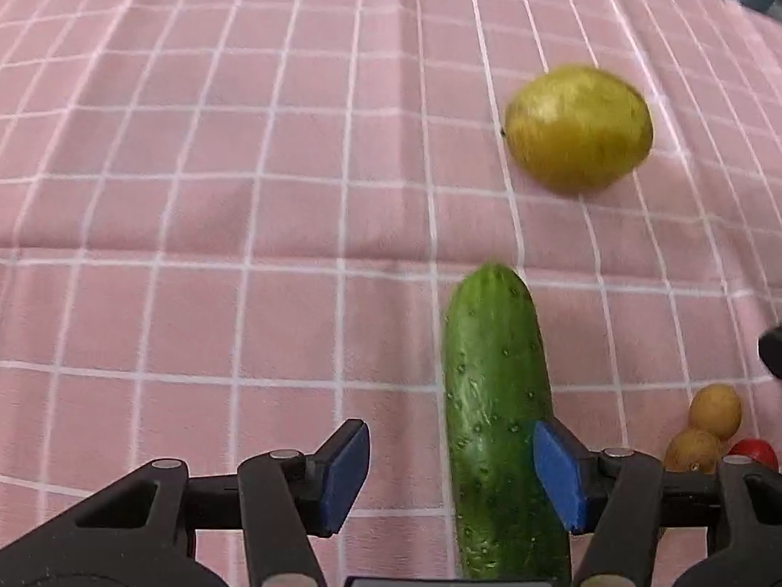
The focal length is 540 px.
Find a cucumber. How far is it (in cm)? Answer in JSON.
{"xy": [510, 535], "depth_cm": 16.3}
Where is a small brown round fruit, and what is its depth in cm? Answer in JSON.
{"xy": [716, 407], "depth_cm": 21.4}
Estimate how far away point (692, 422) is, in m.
0.220
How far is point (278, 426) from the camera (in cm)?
19.3
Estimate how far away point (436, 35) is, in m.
0.309
